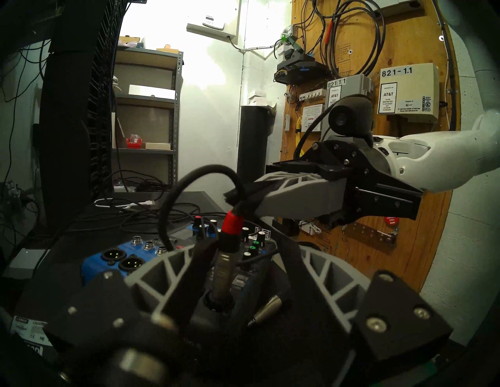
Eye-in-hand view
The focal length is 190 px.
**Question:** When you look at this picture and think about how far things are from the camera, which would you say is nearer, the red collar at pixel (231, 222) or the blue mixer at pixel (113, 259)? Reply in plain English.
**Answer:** Of the two, the red collar at pixel (231, 222) and the blue mixer at pixel (113, 259), the one nearest the camera is the red collar.

